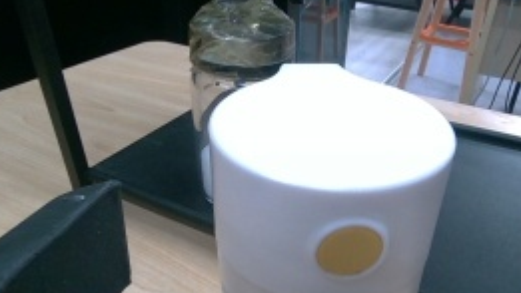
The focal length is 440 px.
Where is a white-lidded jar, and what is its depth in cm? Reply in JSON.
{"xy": [330, 228], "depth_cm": 8.7}
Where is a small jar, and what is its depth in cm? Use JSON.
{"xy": [238, 58], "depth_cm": 21.0}
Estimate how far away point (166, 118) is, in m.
0.388
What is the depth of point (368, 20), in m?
3.381
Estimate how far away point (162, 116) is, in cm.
39.3
